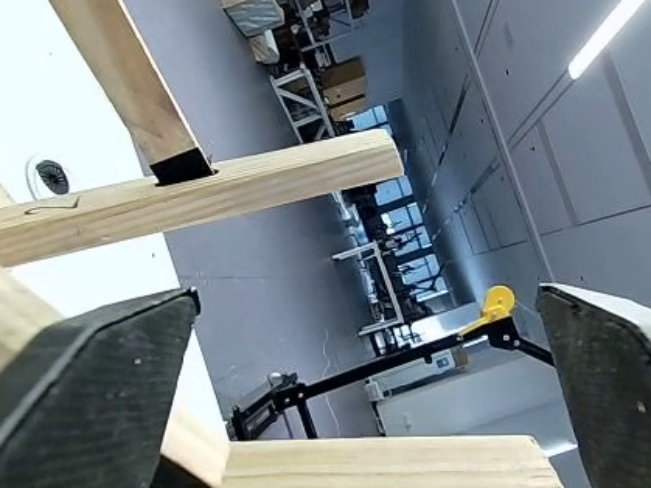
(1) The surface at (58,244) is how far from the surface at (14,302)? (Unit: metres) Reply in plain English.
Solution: A string stretched from the surface at (14,302) to the surface at (58,244) would measure 0.156 m.
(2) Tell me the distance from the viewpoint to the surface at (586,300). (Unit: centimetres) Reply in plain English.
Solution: The surface at (586,300) sits 7.9 cm from the camera.
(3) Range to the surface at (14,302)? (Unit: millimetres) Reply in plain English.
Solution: Relative to the camera, the surface at (14,302) sits at a depth of 92 mm.
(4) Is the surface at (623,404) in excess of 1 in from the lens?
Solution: yes
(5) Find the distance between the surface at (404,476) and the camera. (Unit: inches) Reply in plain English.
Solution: The z-distance from the camera to the surface at (404,476) is 4.0 in.
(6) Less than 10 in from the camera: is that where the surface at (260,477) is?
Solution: yes
